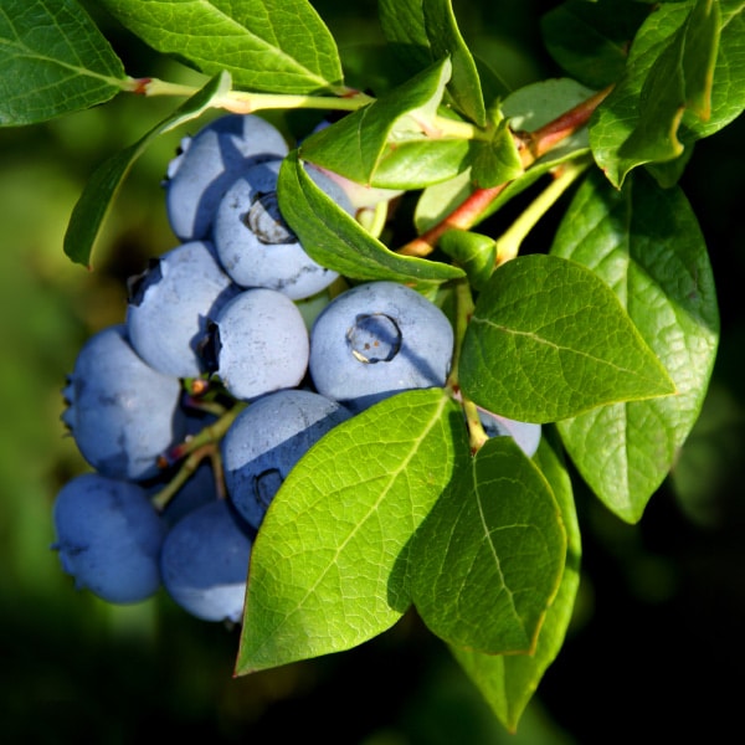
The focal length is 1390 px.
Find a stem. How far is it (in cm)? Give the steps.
Pixel: (296, 103)
Edges: (127, 83), (482, 133)
Apparent span = sqrt((482 - 127)^2 + (133 - 83)^2) = 359 px
Actual span ≈ 3.6 cm
Distance = focal length * actual span / apparent span = 1390 * 3.6 / 359 = 13.9 cm
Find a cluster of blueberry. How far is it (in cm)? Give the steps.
Pixel: (236, 356)
Edges: (121, 599), (322, 174)
Apparent span = sqrt((322 - 121)^2 + (599 - 174)^2) = 470 px
Actual span ≈ 4.9 cm
Distance = focal length * actual span / apparent span = 1390 * 4.9 / 470 = 14.5 cm
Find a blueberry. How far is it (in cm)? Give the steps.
Pixel: (121, 407)
Edges: (97, 333), (143, 478)
Apparent span = sqrt((143 - 97)^2 + (478 - 333)^2) = 152 px
Actual span ≈ 1.7 cm
Distance = focal length * actual span / apparent span = 1390 * 1.7 / 152 = 15.5 cm
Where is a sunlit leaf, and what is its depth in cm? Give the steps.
Pixel: (661, 313)
Edges: (636, 519), (646, 179)
Apparent span = sqrt((646 - 636)^2 + (519 - 179)^2) = 340 px
Actual span ≈ 3.6 cm
Distance = focal length * actual span / apparent span = 1390 * 3.6 / 340 = 14.7 cm
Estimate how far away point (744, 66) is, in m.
0.127
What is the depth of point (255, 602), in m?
0.125
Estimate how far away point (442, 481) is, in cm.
13.1
